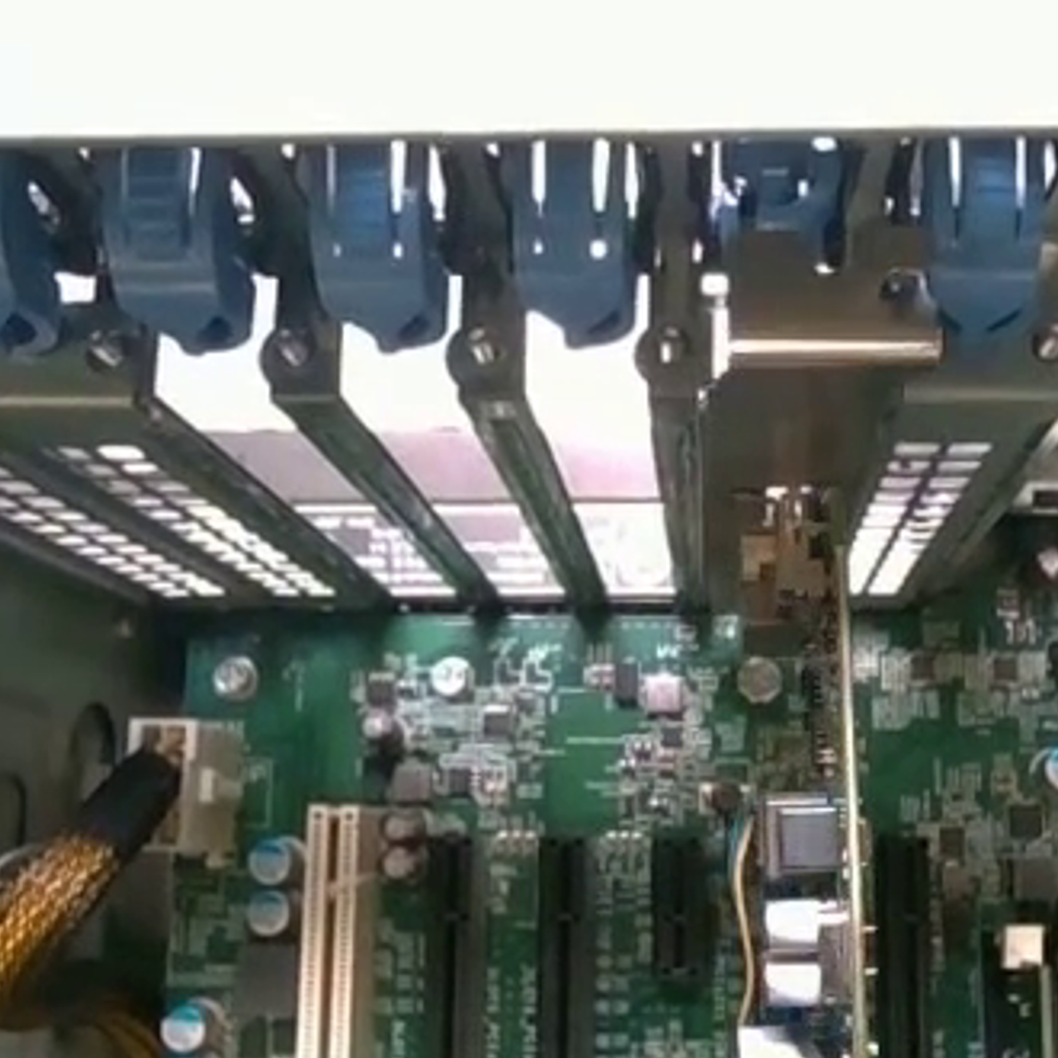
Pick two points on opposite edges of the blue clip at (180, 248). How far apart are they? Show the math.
True span ≈ 1.4 cm
Edges: (106, 258), (246, 241)
Span in the image = √((246 − 106)² + (258 − 241)²) = 141 px
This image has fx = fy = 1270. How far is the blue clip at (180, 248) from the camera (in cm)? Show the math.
Depth = focal length × true span ÷ span in the image = 1270 × 1.4 ÷ 141 = 12.6 cm
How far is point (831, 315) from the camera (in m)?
0.131
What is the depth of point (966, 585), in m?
0.242
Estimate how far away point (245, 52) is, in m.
0.097
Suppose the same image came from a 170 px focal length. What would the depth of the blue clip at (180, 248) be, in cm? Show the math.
Depth = focal length × true span ÷ span in the image = 170 × 1.4 ÷ 141 = 1.7 cm
